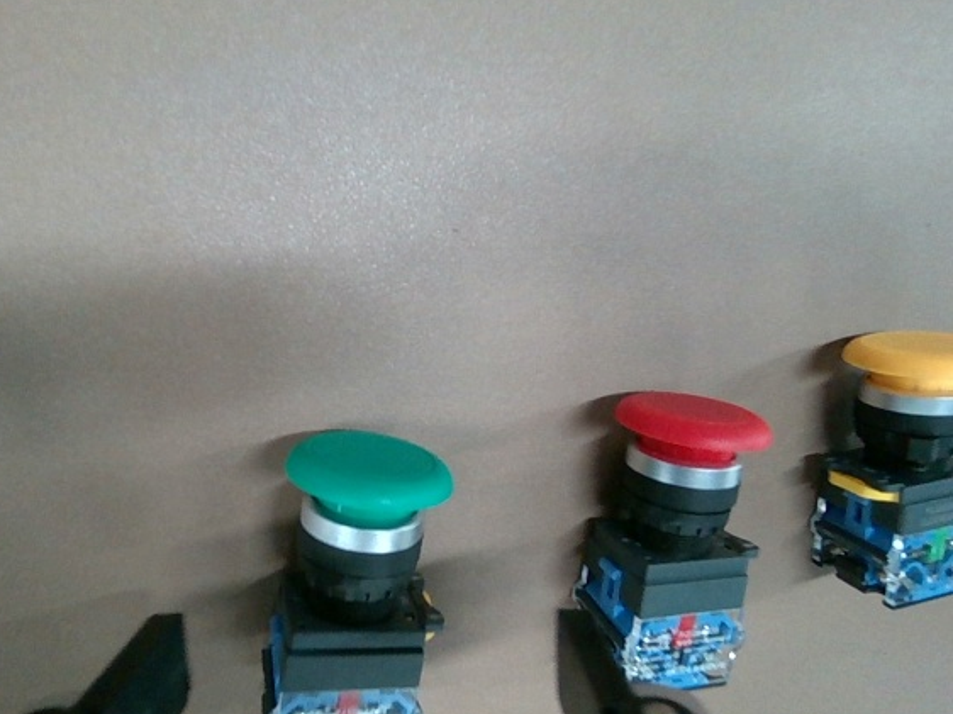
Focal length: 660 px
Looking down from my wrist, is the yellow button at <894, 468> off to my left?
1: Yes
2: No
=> 2: No
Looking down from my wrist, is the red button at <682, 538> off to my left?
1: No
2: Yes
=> 1: No
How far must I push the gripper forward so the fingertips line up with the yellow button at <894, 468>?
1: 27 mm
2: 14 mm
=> 1: 27 mm
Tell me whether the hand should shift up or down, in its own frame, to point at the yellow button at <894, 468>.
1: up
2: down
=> 1: up
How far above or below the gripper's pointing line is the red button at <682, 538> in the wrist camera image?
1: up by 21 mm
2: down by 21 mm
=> 1: up by 21 mm
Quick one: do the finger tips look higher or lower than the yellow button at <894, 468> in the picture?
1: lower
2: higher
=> 1: lower
